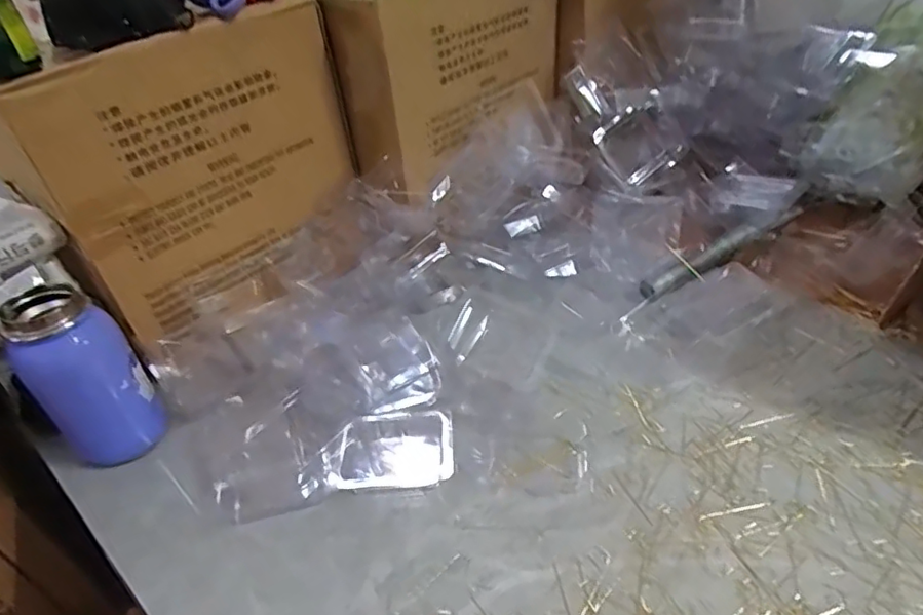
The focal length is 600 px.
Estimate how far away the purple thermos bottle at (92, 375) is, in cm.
46.5
